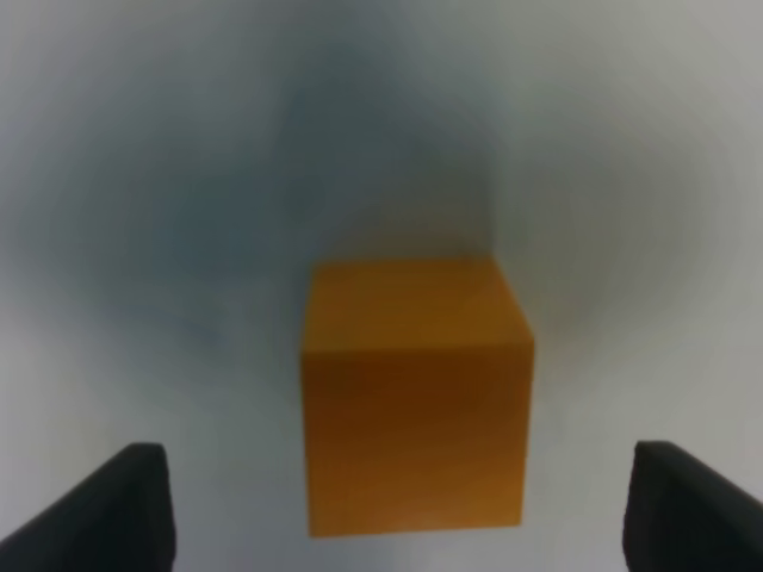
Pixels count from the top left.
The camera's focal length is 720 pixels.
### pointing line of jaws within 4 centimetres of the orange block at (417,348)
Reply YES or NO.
YES

